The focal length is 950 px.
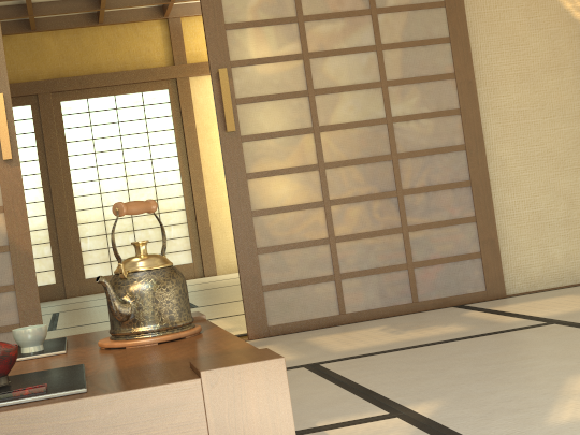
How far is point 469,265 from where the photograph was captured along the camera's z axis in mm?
4783

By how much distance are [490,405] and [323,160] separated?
230 cm

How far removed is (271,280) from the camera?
455cm

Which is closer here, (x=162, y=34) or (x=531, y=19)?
(x=531, y=19)

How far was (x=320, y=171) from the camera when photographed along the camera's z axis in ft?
15.1

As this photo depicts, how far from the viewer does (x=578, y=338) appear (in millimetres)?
3305

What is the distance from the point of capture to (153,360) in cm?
167

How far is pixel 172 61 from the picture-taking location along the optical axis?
1051cm

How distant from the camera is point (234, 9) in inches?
179

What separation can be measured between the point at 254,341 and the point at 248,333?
0.10m

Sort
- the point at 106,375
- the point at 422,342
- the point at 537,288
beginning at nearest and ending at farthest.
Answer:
the point at 106,375, the point at 422,342, the point at 537,288

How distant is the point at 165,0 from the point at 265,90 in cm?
557

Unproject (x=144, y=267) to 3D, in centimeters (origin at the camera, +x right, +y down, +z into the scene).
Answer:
(-30, 10, 194)

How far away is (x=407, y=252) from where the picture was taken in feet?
15.4

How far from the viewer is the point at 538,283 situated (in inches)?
196

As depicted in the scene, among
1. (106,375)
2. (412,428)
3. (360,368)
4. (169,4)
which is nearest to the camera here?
(106,375)

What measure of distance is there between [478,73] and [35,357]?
3.49 m

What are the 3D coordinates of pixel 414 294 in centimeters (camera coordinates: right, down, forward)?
(61, 38, 470)

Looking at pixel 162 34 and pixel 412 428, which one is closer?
pixel 412 428

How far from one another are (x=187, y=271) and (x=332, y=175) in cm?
604

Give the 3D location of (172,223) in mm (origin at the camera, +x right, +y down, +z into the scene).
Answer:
(-1301, 71, 10474)

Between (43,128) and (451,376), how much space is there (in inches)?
314

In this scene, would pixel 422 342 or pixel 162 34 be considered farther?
pixel 162 34
